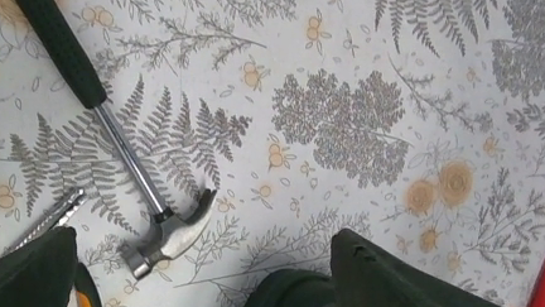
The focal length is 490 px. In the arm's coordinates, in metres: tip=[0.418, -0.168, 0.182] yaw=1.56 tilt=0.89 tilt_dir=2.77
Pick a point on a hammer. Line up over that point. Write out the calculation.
Hammer: at (173, 233)
Going straight down, the gripper lands at: (96, 190)
Gap right in the image: about 0.045 m
Gap up in the image: about -0.027 m
Image right, in the arm's axes = (cos(yaw), sin(yaw)) = (cos(1.56), sin(1.56)) = (0.011, 1.000)
Image up, in the arm's axes = (-sin(yaw), cos(yaw)) = (-1.000, 0.011)
Move = gap right * image right + gap up * image up = 0.045 * (0.011, 1.000) + (-0.027) * (-1.000, 0.011) = (0.027, 0.045) m
New position = tip + move = (0.418, -0.168) + (0.027, 0.045) = (0.445, -0.123) m
Distance to move = sqrt(0.027^2 + 0.045^2) = 0.052 m
Lined up to begin with (within 0.02 m)? 0.052 >= 0.02, so no
